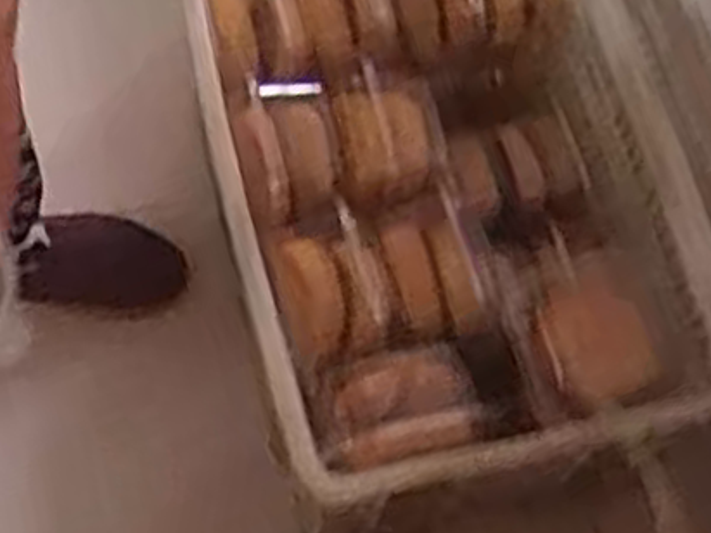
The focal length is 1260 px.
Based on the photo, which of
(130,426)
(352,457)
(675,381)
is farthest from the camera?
(130,426)

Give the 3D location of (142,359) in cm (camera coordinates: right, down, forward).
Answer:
(-20.2, 8.8, 120.2)

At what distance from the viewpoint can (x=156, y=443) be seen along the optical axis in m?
1.163

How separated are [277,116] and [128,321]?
0.284 meters

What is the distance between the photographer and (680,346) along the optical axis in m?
1.062

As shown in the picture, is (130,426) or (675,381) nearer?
(675,381)

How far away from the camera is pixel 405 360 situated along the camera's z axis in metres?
0.977

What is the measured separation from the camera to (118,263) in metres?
1.253

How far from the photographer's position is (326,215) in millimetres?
1020

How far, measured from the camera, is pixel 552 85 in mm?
1199

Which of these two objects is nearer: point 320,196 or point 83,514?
point 320,196

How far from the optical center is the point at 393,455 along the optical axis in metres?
0.957

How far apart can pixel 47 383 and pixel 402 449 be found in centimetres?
40.5

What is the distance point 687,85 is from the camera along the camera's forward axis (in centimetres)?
117.3

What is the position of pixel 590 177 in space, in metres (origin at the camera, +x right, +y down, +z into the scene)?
(0.214, -0.081, 1.157)

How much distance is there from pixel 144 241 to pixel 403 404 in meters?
0.402

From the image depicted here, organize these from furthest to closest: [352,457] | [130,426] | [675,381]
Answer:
[130,426] > [675,381] > [352,457]

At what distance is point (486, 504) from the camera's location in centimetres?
105.5

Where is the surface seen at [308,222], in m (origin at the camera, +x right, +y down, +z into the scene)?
(-0.038, -0.036, 1.025)

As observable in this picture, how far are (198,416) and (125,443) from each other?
72mm

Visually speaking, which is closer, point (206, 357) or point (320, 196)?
point (320, 196)

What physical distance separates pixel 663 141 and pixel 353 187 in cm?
26.5
